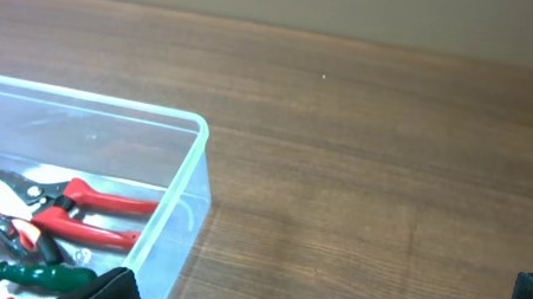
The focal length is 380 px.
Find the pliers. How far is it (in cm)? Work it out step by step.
Position in the image: (62, 196)
Opposite edges: (61, 236), (79, 178)
Size in the image = sqrt((79 - 61)^2 + (236 - 178)^2) = 61 px
True size: about 5.5 cm
Depth = focal length * true size / size in the image = 380 * 5.5 / 61 = 34.3 cm
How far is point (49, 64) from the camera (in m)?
0.490
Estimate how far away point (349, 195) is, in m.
0.380
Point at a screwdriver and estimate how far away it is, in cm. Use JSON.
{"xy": [53, 278], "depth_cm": 27.9}
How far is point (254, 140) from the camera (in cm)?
42.2
